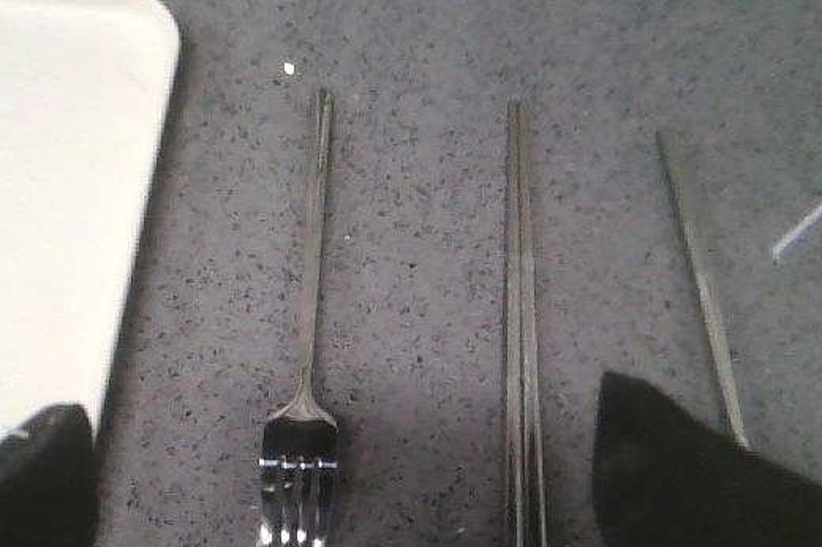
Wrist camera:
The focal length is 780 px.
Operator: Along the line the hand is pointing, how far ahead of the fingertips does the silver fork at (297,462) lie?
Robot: 4.3 in
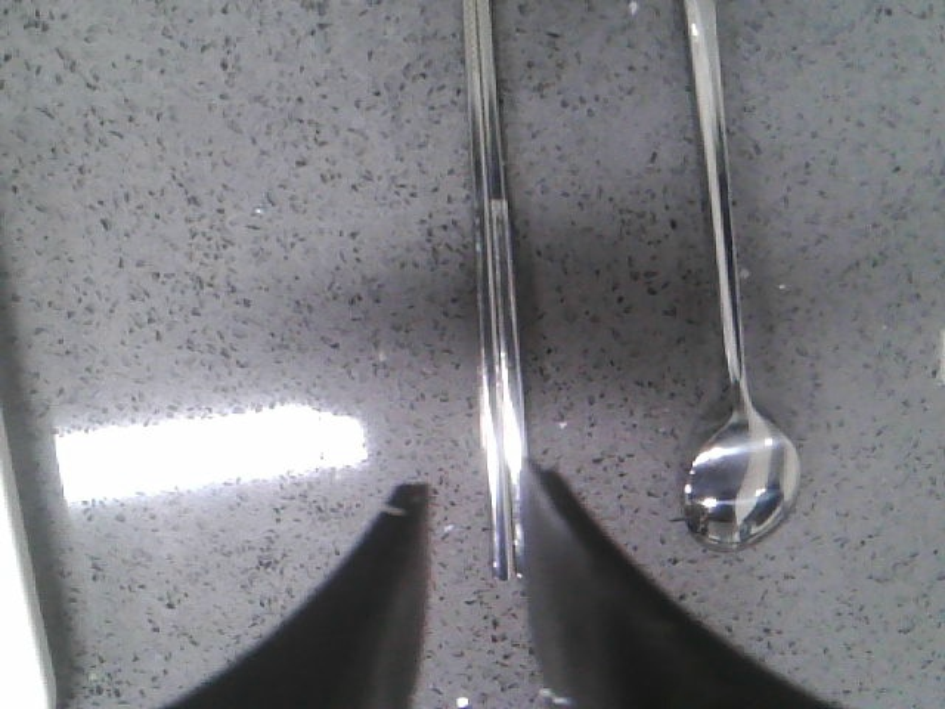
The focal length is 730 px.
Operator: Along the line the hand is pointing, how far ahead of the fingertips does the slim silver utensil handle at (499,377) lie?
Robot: 4.1 in
